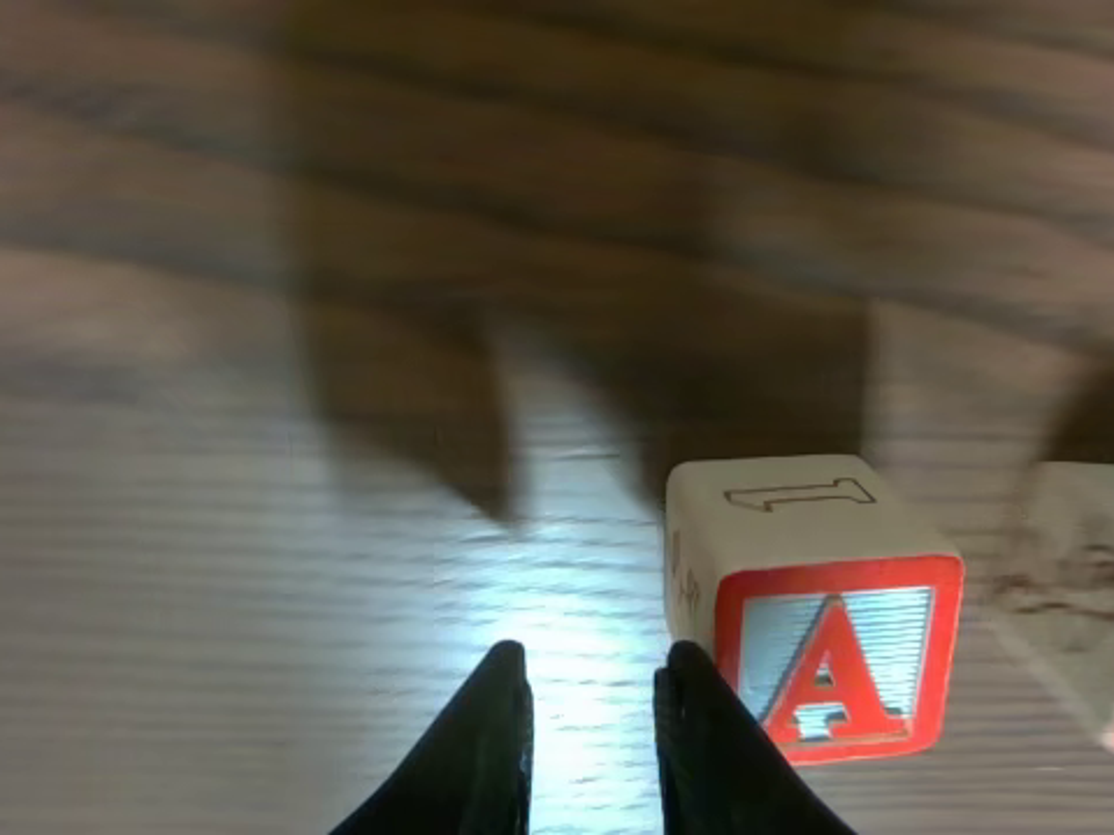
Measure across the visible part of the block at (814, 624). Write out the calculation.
Real size ≈ 4.1 cm
Edges: (814, 458), (814, 764)
Size in pixels = 764 − 458 = 306 px
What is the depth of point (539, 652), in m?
0.121
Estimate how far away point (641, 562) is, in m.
0.117
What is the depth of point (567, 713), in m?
0.126
